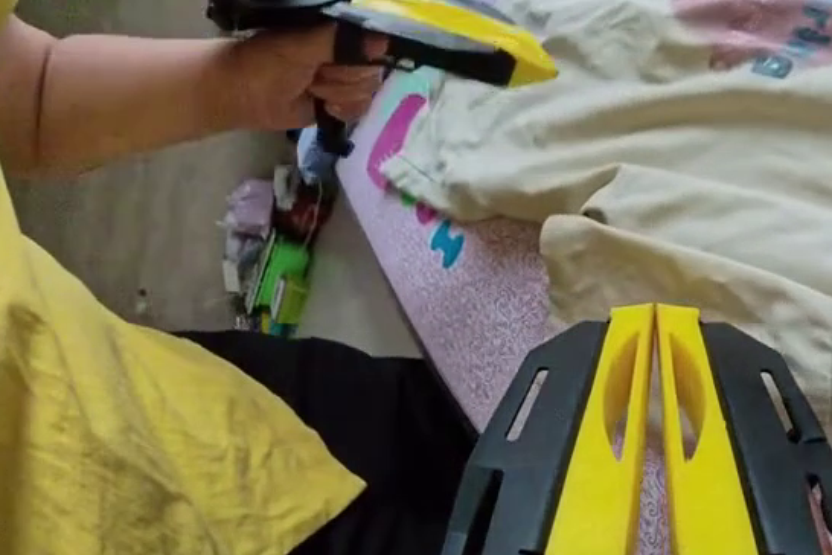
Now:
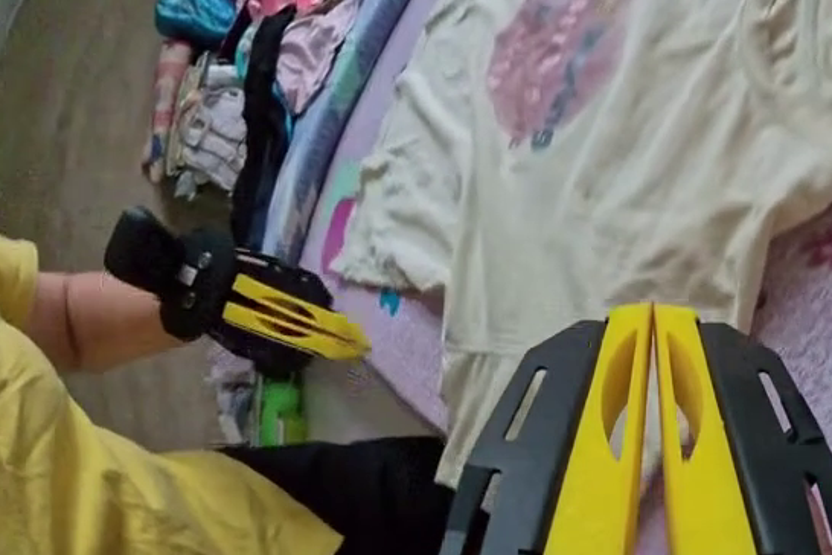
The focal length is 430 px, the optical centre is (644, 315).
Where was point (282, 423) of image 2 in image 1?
[283, 283]
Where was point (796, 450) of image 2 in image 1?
on the gripper
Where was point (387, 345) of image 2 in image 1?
[434, 298]
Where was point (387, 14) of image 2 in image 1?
out of view
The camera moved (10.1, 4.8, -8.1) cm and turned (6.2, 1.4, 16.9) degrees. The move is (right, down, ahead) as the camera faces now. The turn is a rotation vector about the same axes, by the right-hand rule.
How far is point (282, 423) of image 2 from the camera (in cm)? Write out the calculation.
Match in image 1: (283, 283)
Lens distortion: too large to triangulate
Depth by eye ≈ 236.8 cm
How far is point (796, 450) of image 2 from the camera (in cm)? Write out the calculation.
Match in image 1: it moves with the camera, so can't triangulate
Depth by eye ≈ 7.6 cm
